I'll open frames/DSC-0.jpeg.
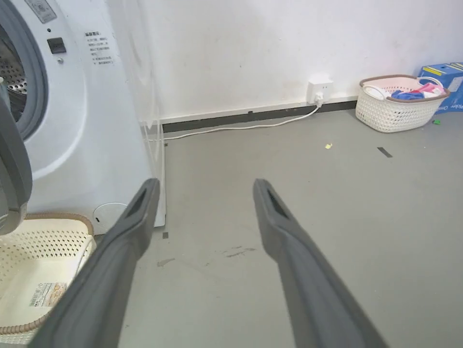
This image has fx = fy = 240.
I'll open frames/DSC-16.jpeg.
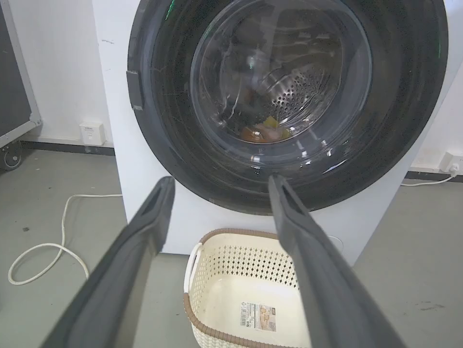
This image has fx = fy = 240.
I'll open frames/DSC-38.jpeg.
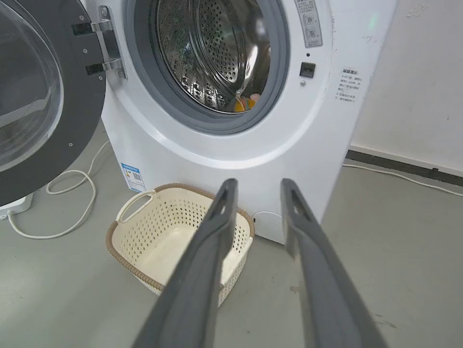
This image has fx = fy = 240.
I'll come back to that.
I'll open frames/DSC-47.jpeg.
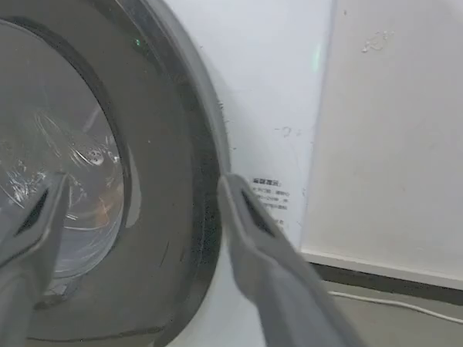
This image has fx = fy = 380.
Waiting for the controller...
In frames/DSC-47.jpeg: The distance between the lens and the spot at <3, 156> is 414 millimeters.
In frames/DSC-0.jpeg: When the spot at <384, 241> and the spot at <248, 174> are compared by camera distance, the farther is the spot at <248, 174>.
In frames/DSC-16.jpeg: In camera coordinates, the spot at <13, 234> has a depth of 684 millimeters.
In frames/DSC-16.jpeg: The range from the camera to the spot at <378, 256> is 740 millimeters.
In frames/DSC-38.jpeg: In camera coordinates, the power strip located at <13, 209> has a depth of 783 millimeters.
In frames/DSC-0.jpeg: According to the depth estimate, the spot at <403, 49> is 1049 millimeters from the camera.
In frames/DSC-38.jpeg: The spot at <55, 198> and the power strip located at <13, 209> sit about 115 millimeters from each other.
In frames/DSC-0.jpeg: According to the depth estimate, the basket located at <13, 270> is 515 millimeters from the camera.
